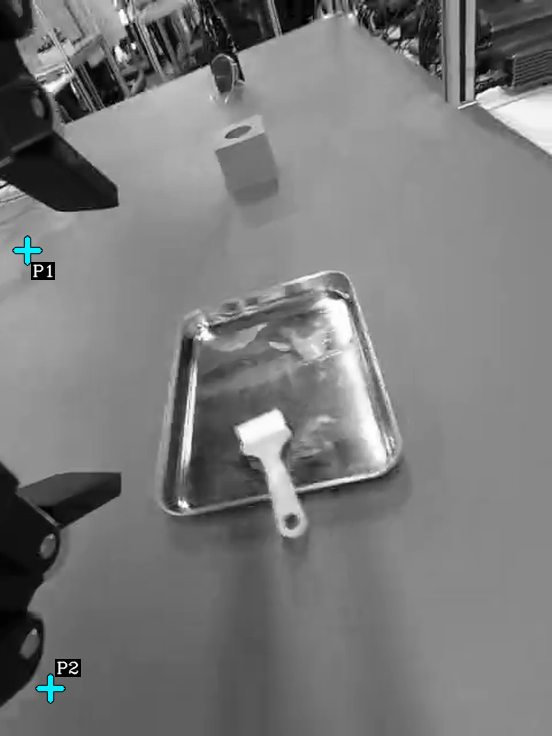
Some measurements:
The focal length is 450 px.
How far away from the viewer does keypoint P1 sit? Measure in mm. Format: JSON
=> {"result_mm": 920}
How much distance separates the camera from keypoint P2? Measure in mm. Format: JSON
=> {"result_mm": 311}
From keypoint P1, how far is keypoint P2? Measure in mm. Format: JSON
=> {"result_mm": 849}
